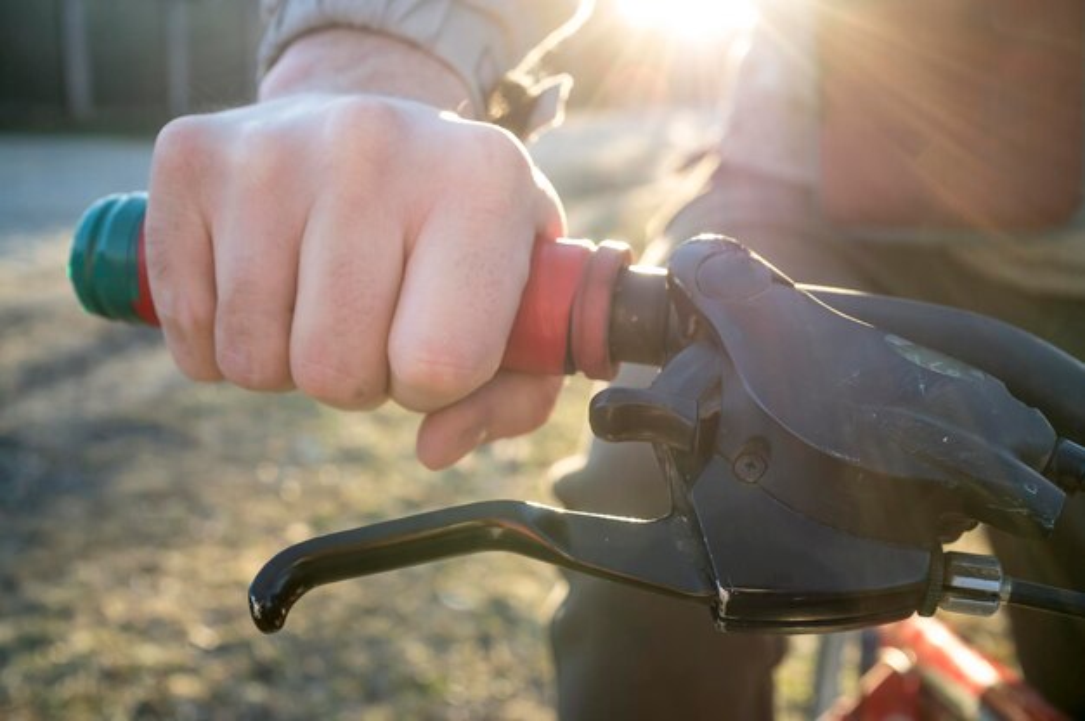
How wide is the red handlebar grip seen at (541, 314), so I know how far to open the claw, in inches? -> about 1.3 inches
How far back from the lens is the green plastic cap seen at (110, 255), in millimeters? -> about 445 millimeters
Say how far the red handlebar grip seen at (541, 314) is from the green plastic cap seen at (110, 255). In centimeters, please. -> about 11.7 centimeters
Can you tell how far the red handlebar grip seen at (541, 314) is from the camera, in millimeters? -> about 419 millimeters
